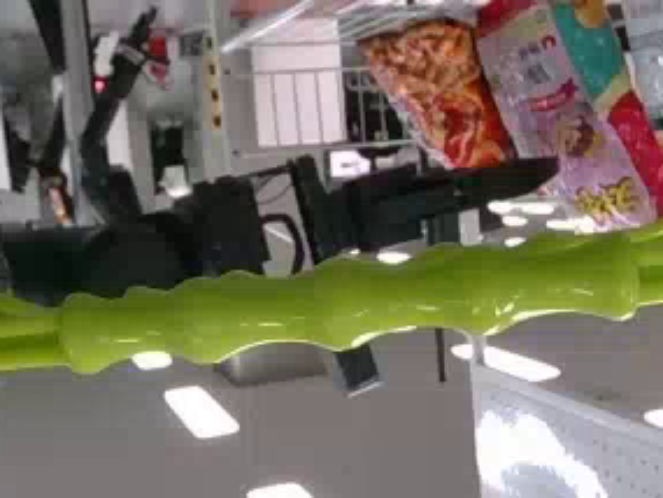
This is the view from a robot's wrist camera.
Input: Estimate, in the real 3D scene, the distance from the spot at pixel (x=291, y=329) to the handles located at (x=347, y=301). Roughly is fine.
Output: About 1 cm.
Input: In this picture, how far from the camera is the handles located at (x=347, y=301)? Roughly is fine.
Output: Its depth is about 14 cm.
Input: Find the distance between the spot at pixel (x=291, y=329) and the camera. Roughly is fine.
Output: 14 cm.
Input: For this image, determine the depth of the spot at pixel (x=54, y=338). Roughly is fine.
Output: Somewhere near 15 cm.
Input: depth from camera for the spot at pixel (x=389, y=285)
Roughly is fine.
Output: It's about 14 cm away.
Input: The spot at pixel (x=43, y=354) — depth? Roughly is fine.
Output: It's 15 cm away.
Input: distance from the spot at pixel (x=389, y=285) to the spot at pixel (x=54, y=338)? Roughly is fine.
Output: Roughly 6 cm.
